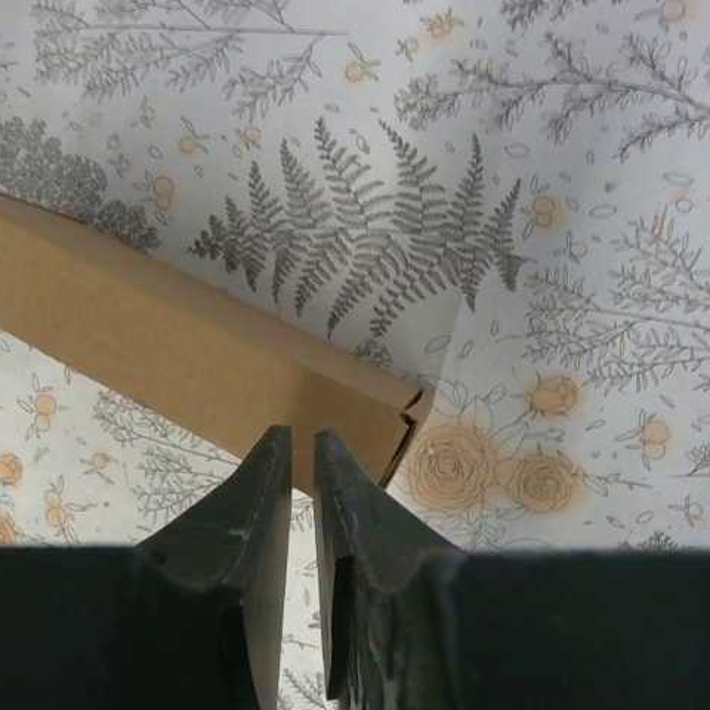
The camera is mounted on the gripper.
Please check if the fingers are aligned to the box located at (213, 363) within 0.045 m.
Yes.
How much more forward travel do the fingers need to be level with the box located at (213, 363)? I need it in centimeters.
3.0 cm.
